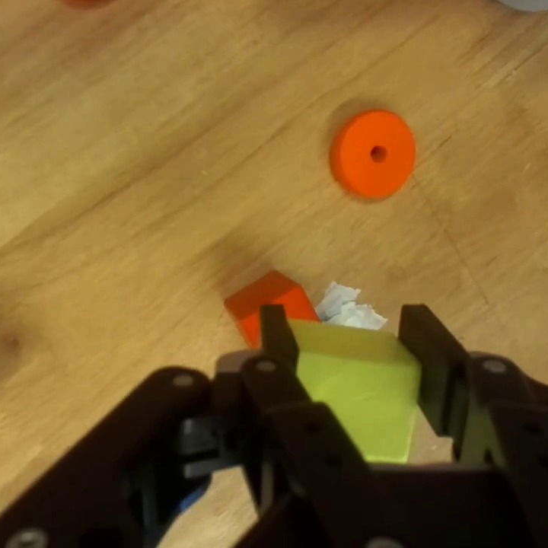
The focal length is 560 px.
The z-distance from the camera to the yellow block seen at (x=359, y=370) is 15cm.
The estimated depth of the orange disc seen at (x=373, y=149) from the camera is 24cm.
The real width of the orange disc seen at (x=373, y=149) is roughly 4cm.
